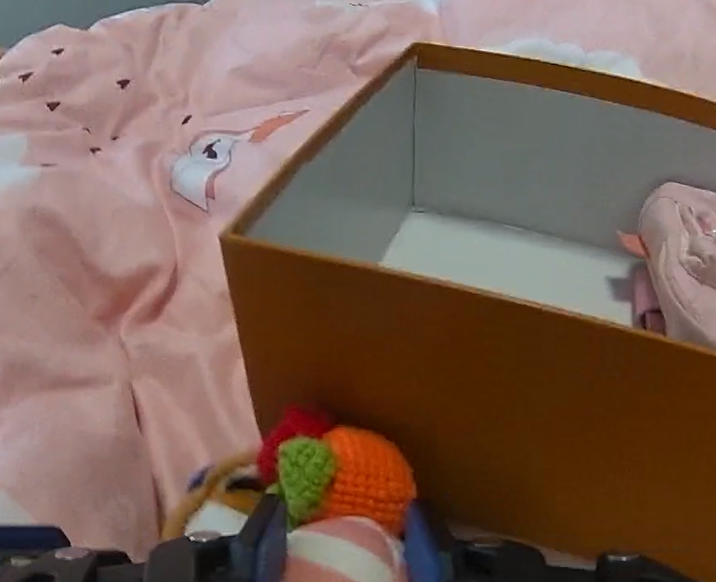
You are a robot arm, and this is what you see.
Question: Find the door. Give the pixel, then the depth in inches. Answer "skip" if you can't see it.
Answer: skip

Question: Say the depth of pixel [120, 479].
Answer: 9.0 in

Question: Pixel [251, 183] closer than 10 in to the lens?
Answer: no

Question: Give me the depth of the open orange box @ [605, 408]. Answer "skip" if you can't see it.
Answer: 6.5 in

